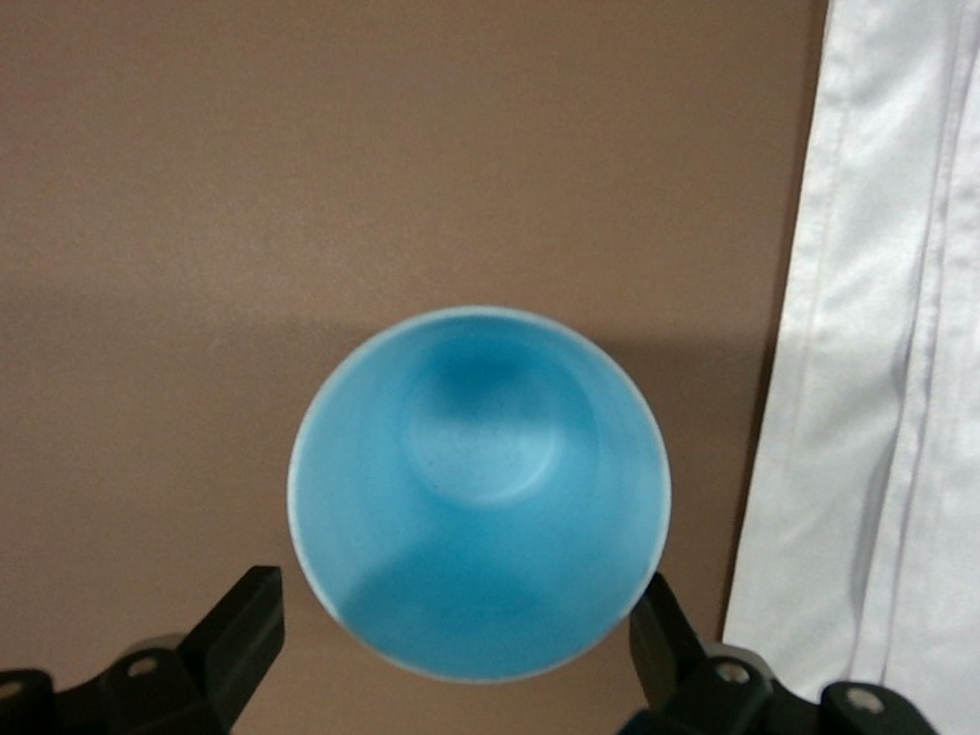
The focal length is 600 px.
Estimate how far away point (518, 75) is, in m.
0.19
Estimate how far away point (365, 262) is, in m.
0.20
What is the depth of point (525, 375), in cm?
19.7
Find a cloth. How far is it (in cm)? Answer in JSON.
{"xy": [855, 585], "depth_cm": 20.3}
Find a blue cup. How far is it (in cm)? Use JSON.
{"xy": [481, 478], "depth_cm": 20.0}
